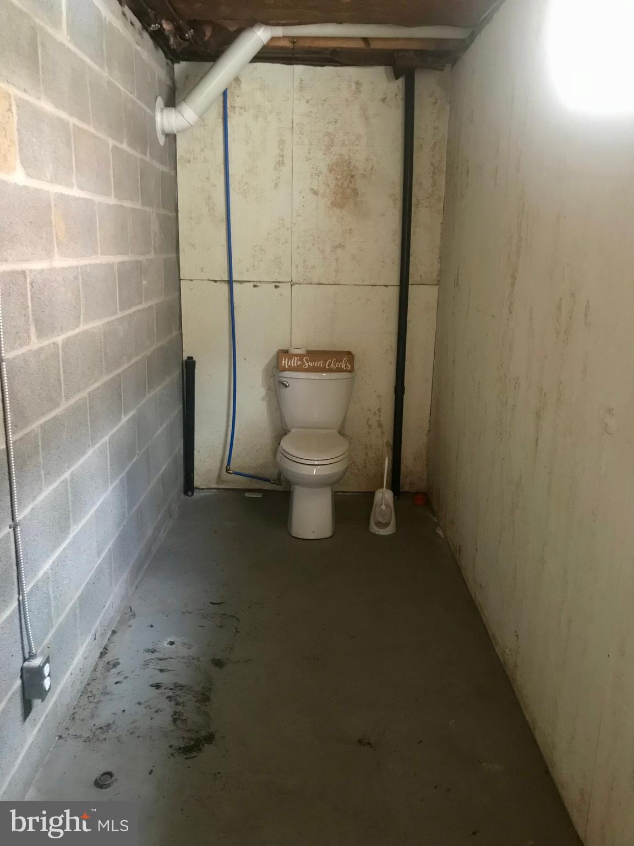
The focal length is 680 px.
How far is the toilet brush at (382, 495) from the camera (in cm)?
351.2
